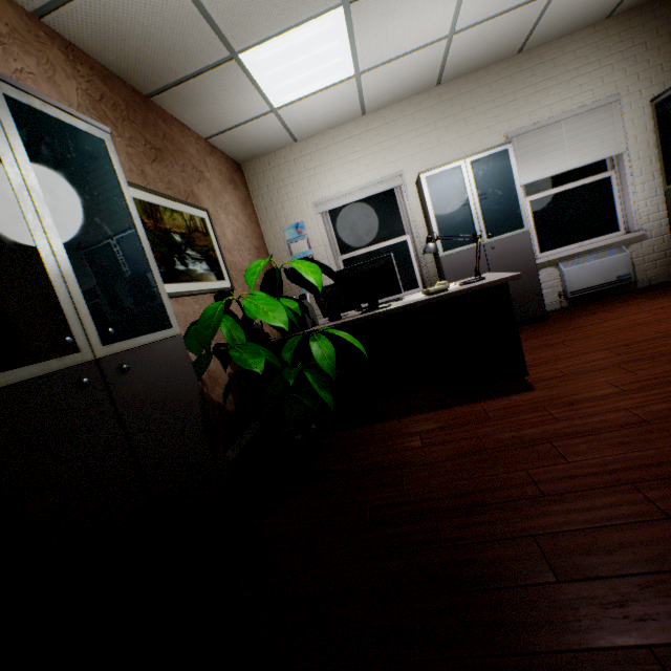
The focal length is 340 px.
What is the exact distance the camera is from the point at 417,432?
241 centimetres

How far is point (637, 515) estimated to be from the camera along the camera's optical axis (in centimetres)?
129

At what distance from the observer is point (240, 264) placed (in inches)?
160

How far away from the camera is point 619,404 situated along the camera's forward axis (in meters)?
2.03

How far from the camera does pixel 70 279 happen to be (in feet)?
4.12

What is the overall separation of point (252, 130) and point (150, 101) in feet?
4.28

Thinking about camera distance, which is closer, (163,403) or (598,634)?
(598,634)

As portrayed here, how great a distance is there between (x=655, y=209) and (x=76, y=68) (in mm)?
6218

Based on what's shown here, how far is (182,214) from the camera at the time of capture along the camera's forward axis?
122 inches

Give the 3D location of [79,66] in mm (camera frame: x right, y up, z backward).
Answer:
(-1789, 1877, -2342)

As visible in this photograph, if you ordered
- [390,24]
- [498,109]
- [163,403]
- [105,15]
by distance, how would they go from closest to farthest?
[163,403] < [105,15] < [390,24] < [498,109]

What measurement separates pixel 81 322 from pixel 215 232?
2590 mm

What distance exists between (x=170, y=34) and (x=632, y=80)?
5.18 meters

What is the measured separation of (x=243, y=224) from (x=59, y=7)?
99.1 inches

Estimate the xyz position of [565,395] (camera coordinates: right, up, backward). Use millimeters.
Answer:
(1586, -416, -2312)

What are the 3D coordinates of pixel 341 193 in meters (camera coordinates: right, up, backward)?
(0.08, 2.03, -4.79)

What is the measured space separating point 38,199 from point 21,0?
1.85m

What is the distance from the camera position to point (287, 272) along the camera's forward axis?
2.57 m

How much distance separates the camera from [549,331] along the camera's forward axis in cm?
379

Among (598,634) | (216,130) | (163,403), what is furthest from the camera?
(216,130)

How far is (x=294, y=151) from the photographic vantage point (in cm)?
485

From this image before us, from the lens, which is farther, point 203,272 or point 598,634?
point 203,272

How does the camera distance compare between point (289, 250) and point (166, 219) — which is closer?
point (166, 219)
